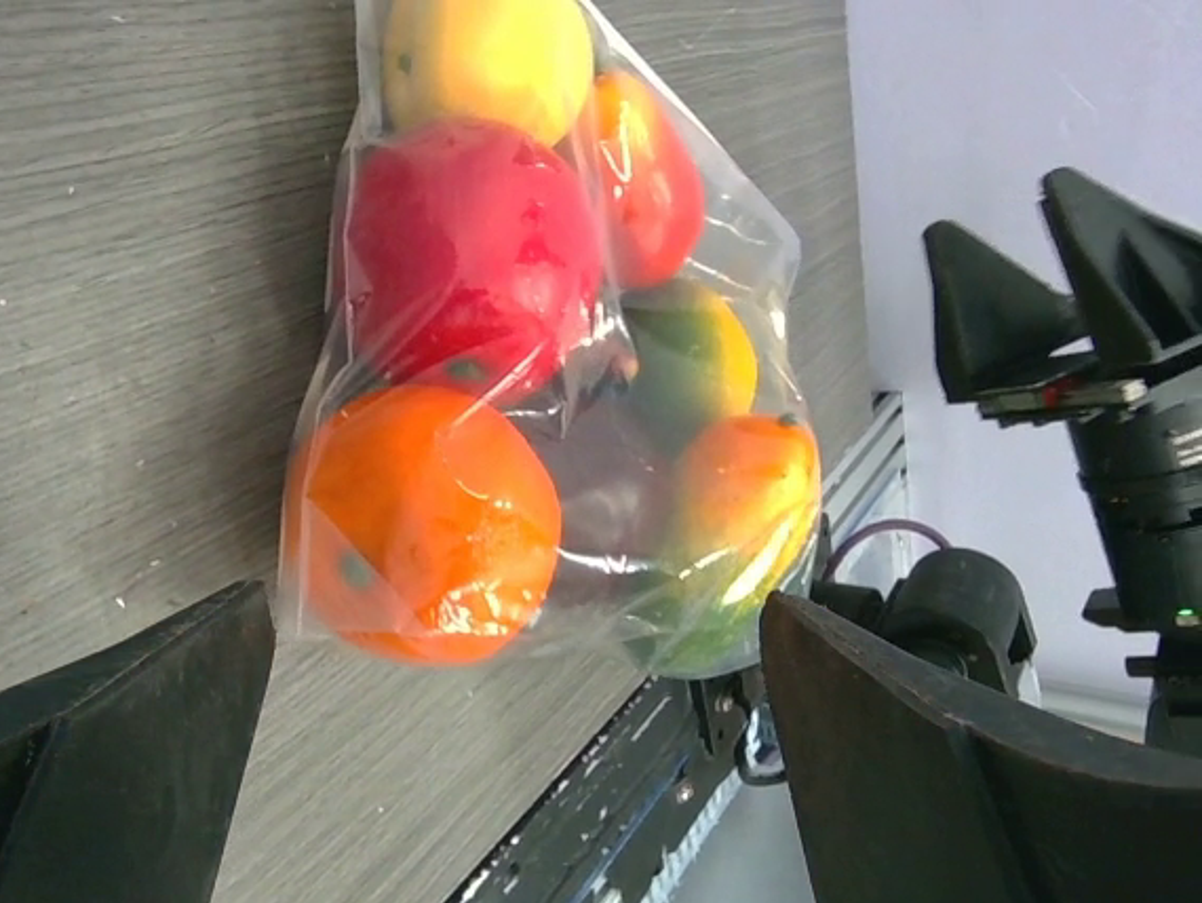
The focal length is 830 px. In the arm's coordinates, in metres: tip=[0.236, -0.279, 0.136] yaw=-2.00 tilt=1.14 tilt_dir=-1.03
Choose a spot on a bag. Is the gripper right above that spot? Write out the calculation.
Bag: pixel (557, 448)
Where the gripper would land: (172, 557)
Error right in the picture ≈ 0.074 m
Error up in the picture ≈ 0.032 m
Picture right, in the arm's axes = (cos(yaw), sin(yaw)) = (cos(-2.00), sin(-2.00)) = (-0.416, -0.909)
Picture up, in the arm's axes = (-sin(yaw), cos(yaw)) = (0.909, -0.416)
Move = error right × picture right + error up × picture up = 0.074 × (-0.416, -0.909) + 0.032 × (0.909, -0.416) = (-0.002, -0.081) m
Goal = tip + move = (0.236, -0.279) + (-0.002, -0.081) = (0.234, -0.360) m
Length of the move = √((-0.002)² + (-0.081)²) = 0.081 m
Lined up (within 0.02 m)? 0.081 ≥ 0.02, so no
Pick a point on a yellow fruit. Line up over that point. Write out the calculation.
Yellow fruit: pixel (507, 62)
Where the gripper would land: (172, 557)
Error right in the picture ≈ 0.063 m
Error up in the picture ≈ 0.140 m
Picture right, in the arm's axes = (cos(yaw), sin(yaw)) = (cos(-2.00), sin(-2.00)) = (-0.416, -0.909)
Picture up, in the arm's axes = (-sin(yaw), cos(yaw)) = (0.909, -0.416)
Move = error right × picture right + error up × picture up = 0.063 × (-0.416, -0.909) + 0.140 × (0.909, -0.416) = (0.101, -0.116) m
Goal = tip + move = (0.236, -0.279) + (0.101, -0.116) = (0.337, -0.395) m
Length of the move = √(0.101² + (-0.116)²) = 0.154 m
Lined up before the move (within 0.02 m)? 0.154 ≥ 0.02, so no
